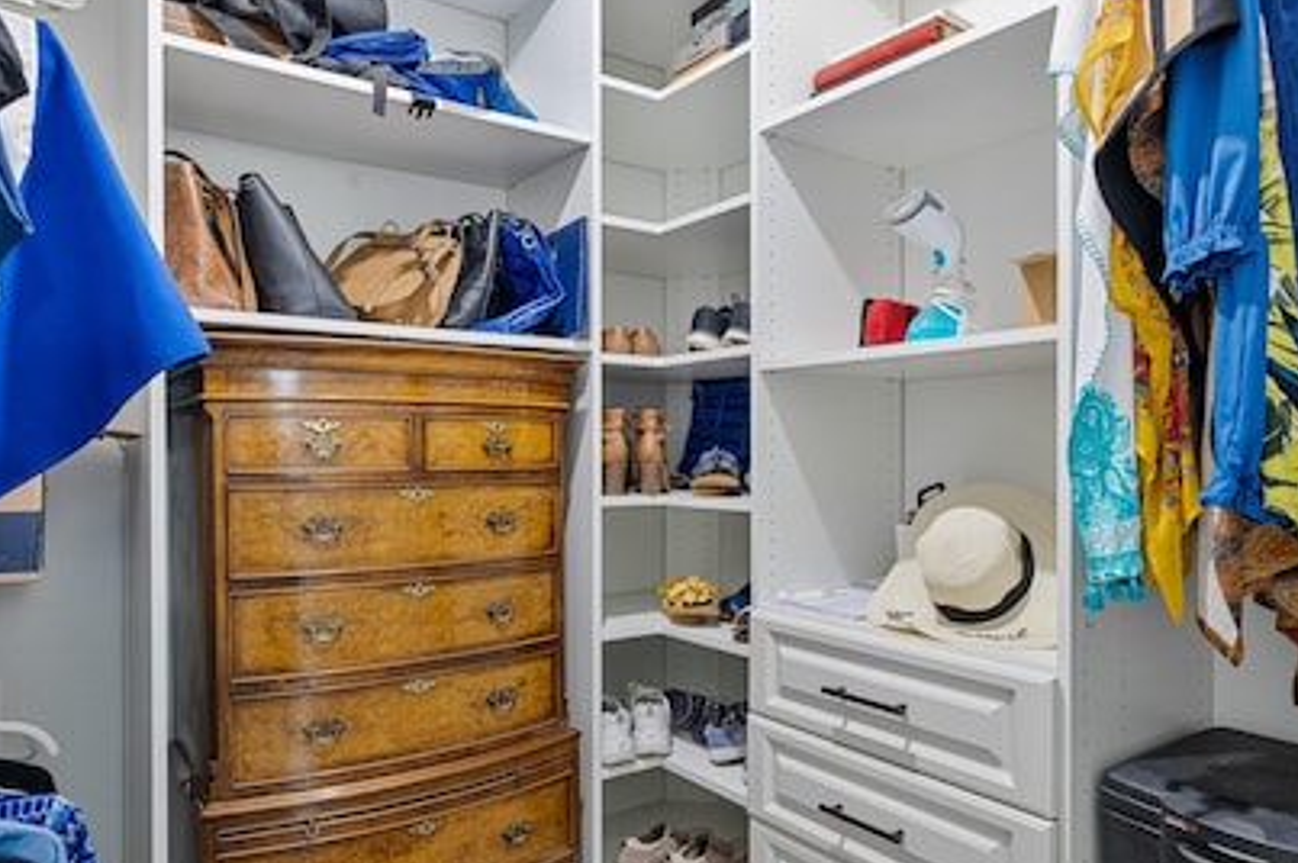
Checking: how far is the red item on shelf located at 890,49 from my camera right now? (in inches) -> 66.0
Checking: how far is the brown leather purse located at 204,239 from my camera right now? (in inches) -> 64.9
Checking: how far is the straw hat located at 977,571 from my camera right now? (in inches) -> 60.7
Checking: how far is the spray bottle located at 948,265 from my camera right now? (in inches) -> 67.9
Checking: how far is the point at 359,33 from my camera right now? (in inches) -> 71.5
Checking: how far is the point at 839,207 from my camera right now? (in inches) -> 77.9
